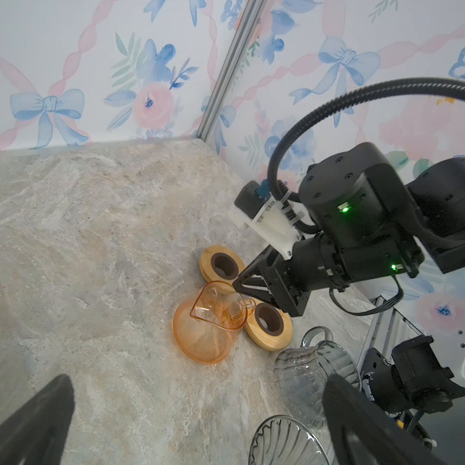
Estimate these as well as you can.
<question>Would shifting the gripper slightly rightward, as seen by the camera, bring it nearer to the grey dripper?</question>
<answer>yes</answer>
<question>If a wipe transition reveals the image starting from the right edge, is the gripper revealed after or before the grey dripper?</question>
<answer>after</answer>
